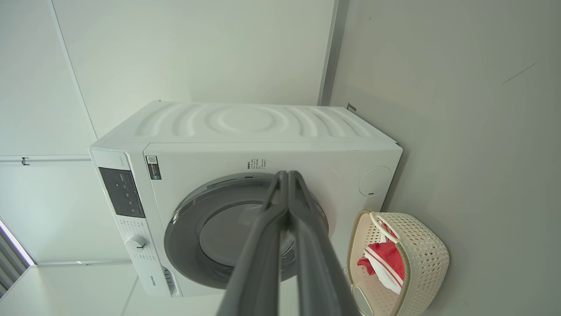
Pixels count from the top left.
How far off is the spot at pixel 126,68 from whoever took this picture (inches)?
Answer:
Depth: 29.9 inches.
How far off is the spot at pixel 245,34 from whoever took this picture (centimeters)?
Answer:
The spot at pixel 245,34 sits about 76.3 centimeters away.
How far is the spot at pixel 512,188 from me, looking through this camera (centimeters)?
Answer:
About 26.7 centimeters from the camera.
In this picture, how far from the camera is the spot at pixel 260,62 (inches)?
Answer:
Somewhere near 32.2 inches.
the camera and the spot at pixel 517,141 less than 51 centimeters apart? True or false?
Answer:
True
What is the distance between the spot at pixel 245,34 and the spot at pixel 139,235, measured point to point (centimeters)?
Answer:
approx 70.2 centimeters
